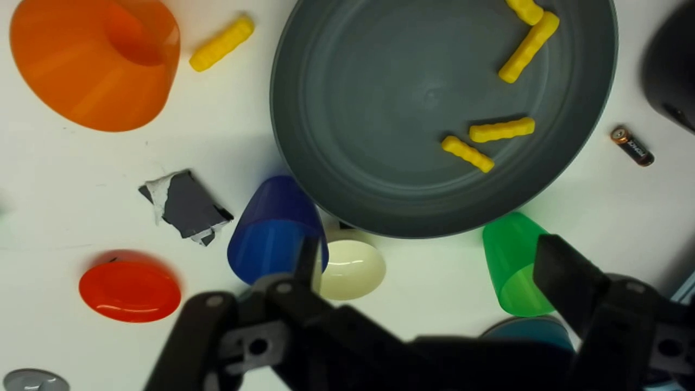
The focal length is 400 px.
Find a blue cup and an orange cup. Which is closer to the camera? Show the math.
Blue cup: pixel (257, 242), depth ≈ 32.0 cm
Orange cup: pixel (95, 46), depth ≈ 26.7 cm
Compare the depths: 26.7 < 32.0
Closer: orange cup
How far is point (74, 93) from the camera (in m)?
0.242
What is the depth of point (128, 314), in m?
0.425
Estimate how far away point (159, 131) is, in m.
0.323
